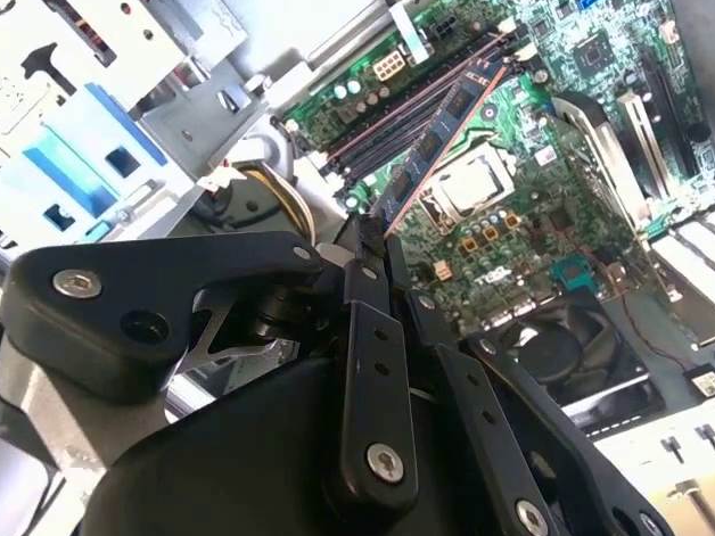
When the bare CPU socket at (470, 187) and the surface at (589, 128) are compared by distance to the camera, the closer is the surface at (589, 128).
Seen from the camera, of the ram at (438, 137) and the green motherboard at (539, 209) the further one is the green motherboard.
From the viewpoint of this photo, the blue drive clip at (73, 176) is 189 mm away.
